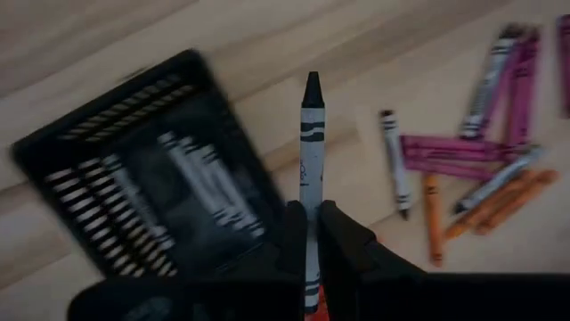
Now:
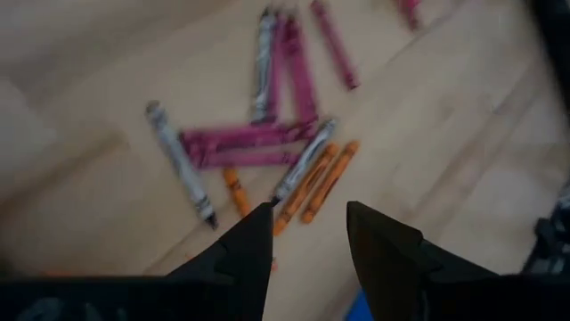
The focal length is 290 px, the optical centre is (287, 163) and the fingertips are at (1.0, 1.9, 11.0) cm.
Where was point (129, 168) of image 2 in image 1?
[357, 159]
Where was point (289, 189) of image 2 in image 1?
[475, 203]
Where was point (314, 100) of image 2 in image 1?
[527, 124]
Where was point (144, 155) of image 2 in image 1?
[370, 151]
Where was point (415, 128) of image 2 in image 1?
out of view
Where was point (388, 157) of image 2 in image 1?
out of view
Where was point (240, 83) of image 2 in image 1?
[459, 97]
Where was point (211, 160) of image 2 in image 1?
[420, 164]
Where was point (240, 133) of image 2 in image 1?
[449, 146]
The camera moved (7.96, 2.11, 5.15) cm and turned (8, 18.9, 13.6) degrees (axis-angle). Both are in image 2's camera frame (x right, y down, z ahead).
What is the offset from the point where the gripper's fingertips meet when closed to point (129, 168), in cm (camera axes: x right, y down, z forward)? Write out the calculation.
In image 1: (357, 159)
Lens distortion: small
Corrected for the turn = (357, 159) rotated by (-8, -18.9, -13.6) degrees = (263, 194)
Parallax in x = 263 − 129 = 134 px
Pixels from centre = 263 − 287 = -24 px
Depth = (focal length × move right − pixels from centre × move ahead) ÷ parallax = (290 × 7.96 − (-24) × 5.15) ÷ 134 = (2308.4 − (-123.6)) ÷ 134 = 2432 ÷ 134 = 18.1 cm
Right of the camera = (x − centre x) × depth ÷ focal length = (129 − 287) × 18.1 ÷ 290 = -9.9 cm
Down from the camera = (y − centre y) × depth ÷ focal length = (168 − 163) × 18.1 ÷ 290 = 0.3 cm
Offset = (right, down, depth) − fingertips = (-9.9, 0.3, 18.1) − (1.0, 1.9, 11.0) = (-10.9, -1.6, 7.1) cm
Would closing now pinch that exact spot? no
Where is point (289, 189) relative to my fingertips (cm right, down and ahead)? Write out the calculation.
In image 1: (475, 203)
Lens distortion: small
Corrected for the turn = (475, 203) rotated by (-8, -18.9, -13.6) degrees = (370, 207)
Parallax in x = 370 − 289 = 81 px
Pixels from centre = 370 − 287 = 83 px
Depth = (focal length × move right − pixels from centre × move ahead) ÷ parallax = (290 × 7.96 − 83 × 5.15) ÷ 81 = (2308.4 − 427.45) ÷ 81 = 1880.95 ÷ 81 = 23.2 cm
Right of the camera = (x − centre x) × depth ÷ focal length = (289 − 287) × 23.2 ÷ 290 = 0.2 cm
Down from the camera = (y − centre y) × depth ÷ focal length = (189 − 163) × 23.2 ÷ 290 = 2.1 cm
Offset = (right, down, depth) − fingertips = (0.2, 2.1, 23.2) − (1.0, 1.9, 11.0) = (-0.8, 0.2, 12.2) cm
Would closing now pinch that exact spot? no
